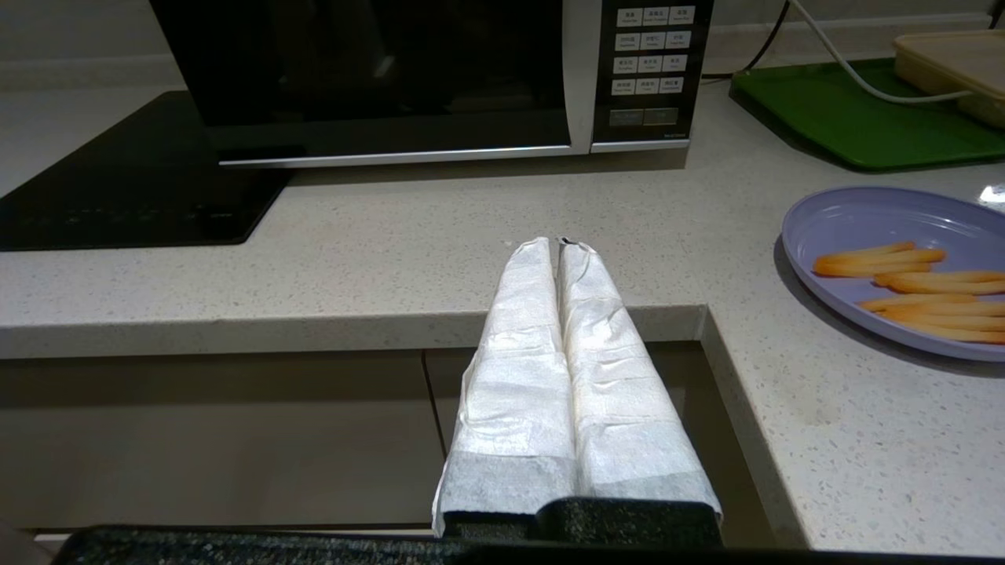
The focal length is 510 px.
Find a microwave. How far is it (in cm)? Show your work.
Location: (336, 83)
Endpoints: (186, 83), (698, 83)
Span in the image = 698 - 186 = 512 px
Physical span ≈ 47.2 cm
Distance from the camera = focal length * physical span / span in the image = 510 * 47.2 / 512 = 47.0 cm
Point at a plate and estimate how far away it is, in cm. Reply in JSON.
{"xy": [849, 218], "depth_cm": 41.8}
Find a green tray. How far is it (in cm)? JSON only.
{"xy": [884, 136], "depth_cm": 54.5}
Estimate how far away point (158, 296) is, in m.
0.407
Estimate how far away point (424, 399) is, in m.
0.456
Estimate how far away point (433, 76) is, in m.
0.461
